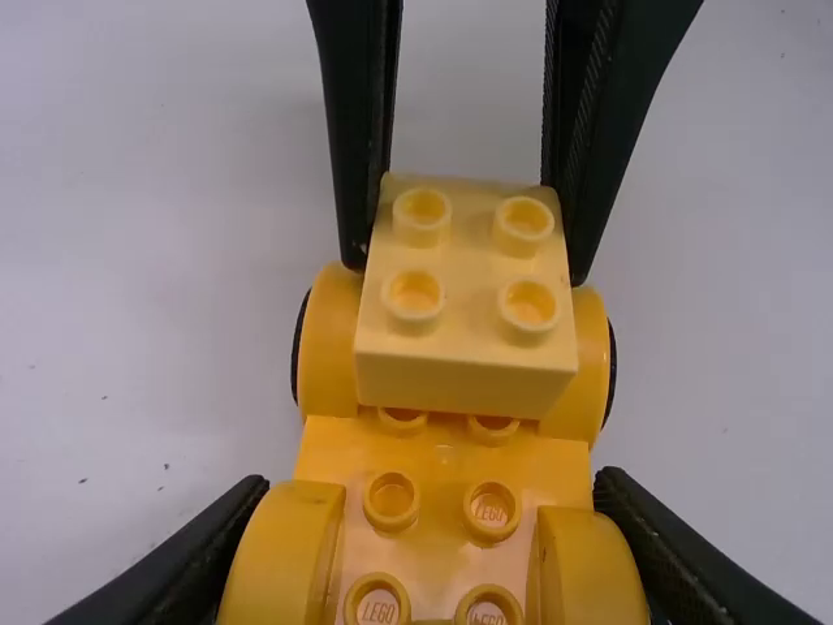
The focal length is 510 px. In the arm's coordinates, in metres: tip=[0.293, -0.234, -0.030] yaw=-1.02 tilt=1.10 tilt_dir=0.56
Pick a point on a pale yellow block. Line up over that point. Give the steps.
Pale yellow block: pixel (466, 380)
Where the gripper would land: (430, 502)
Error right in the image ≈ 0.006 m
Error up in the image ≈ 0.008 m
Image right, in the arm's axes = (cos(yaw), sin(yaw)) = (cos(-1.02), sin(-1.02)) = (0.523, -0.852)
Image up, in the arm's axes = (-sin(yaw), cos(yaw)) = (0.852, 0.523)
Move = error right × image right + error up × image up = 0.006 × (0.523, -0.852) + 0.008 × (0.852, 0.523) = (0.010, -0.001) m
New position = tip + move = (0.293, -0.234) + (0.010, -0.001) = (0.303, -0.235) m
Length of the move = √(0.010² + (-0.001)²) = 0.010 m
Lined up to begin with (within 0.02 m)? 0.010 < 0.02, so yes
